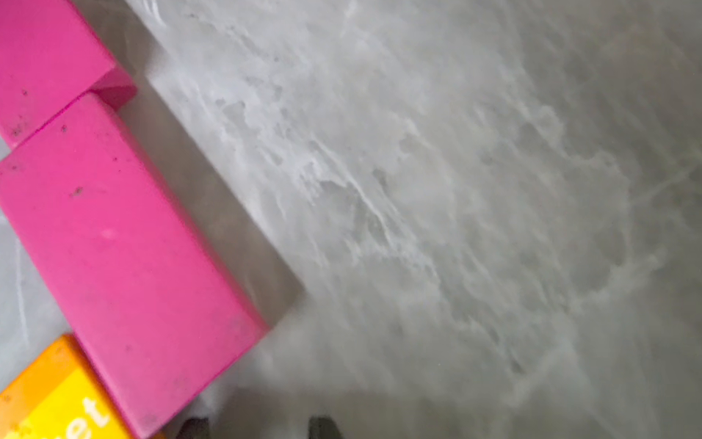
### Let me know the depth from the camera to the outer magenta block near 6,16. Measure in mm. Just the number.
96

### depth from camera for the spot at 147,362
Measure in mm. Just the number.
89

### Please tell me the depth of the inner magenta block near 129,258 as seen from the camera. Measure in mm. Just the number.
91

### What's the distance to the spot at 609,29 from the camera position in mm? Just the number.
123

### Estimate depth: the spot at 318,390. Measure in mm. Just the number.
106

